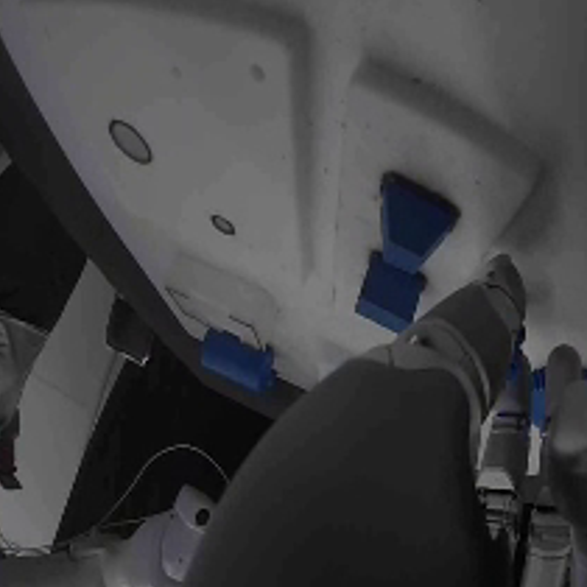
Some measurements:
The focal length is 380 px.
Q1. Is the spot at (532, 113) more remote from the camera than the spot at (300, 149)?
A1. nope

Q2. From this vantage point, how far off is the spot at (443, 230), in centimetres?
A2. 10 cm

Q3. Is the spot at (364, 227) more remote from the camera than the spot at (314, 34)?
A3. yep

